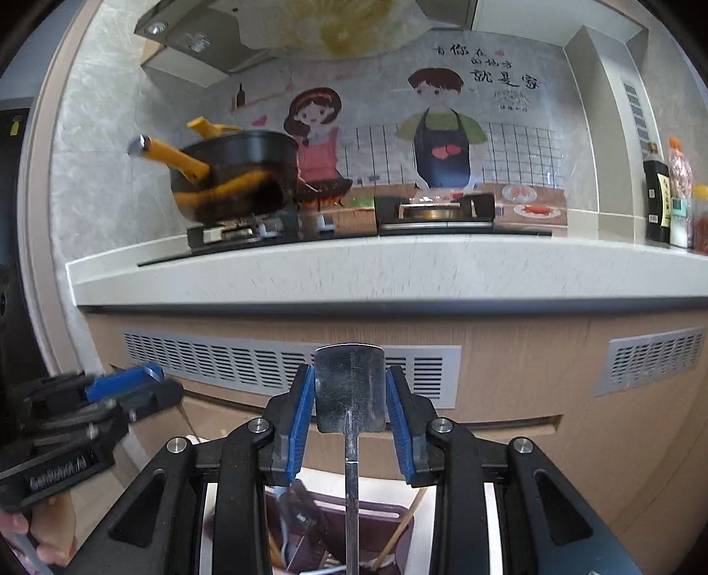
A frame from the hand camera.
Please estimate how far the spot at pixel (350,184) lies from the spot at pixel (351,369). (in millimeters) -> 764 mm
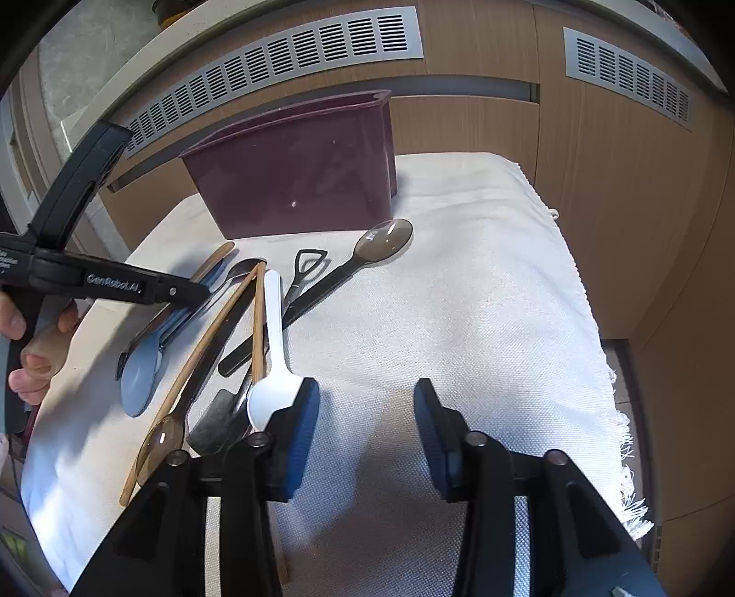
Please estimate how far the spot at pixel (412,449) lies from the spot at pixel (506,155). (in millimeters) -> 384 mm
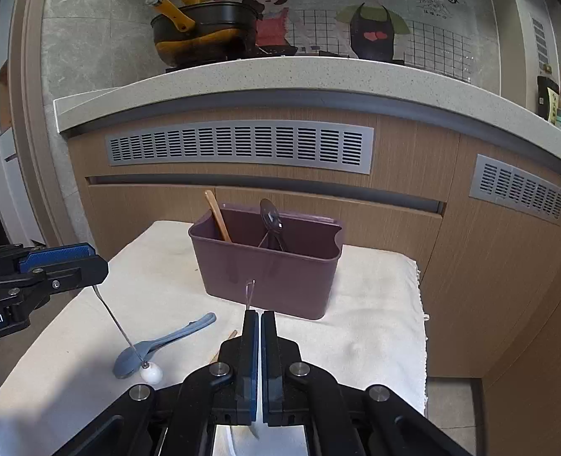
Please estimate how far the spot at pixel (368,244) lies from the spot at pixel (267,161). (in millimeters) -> 241 mm
